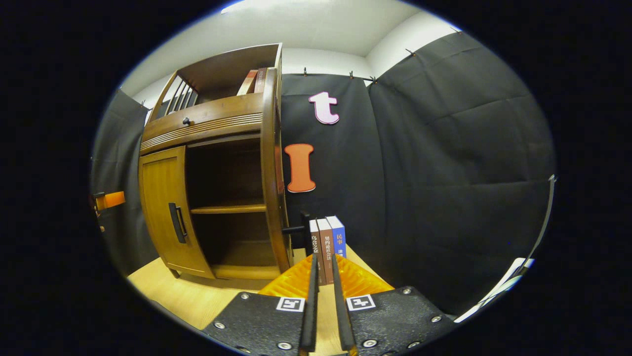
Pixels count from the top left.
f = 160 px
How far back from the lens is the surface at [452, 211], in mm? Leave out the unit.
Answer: 532
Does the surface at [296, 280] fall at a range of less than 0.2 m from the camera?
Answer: Yes.
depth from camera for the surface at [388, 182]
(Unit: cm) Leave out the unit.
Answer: 102.1
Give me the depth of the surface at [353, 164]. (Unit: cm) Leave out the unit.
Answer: 101.3
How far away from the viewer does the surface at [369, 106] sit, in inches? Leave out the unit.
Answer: 41.7
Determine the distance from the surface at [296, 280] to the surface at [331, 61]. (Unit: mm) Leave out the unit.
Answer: 2593
